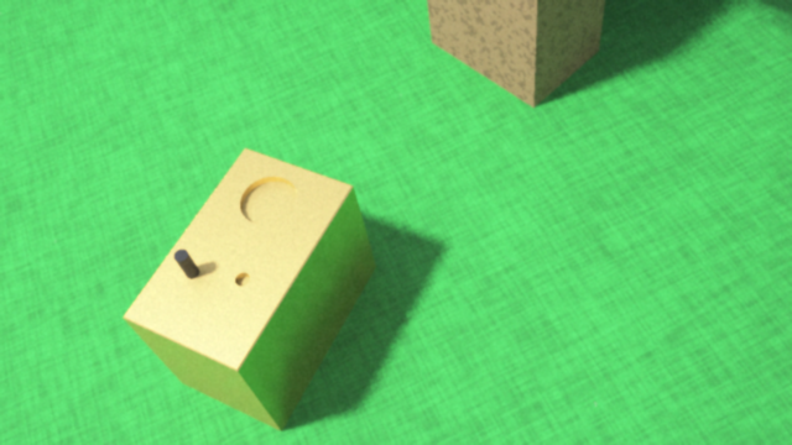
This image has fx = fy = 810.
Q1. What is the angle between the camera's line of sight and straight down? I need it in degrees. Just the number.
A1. 34

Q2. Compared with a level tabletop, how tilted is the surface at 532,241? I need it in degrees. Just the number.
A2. 0

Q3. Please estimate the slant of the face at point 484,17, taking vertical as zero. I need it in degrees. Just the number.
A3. 0

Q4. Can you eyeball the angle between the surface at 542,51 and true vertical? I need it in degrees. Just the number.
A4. 0

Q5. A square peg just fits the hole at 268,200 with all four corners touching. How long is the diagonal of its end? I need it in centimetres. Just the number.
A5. 2

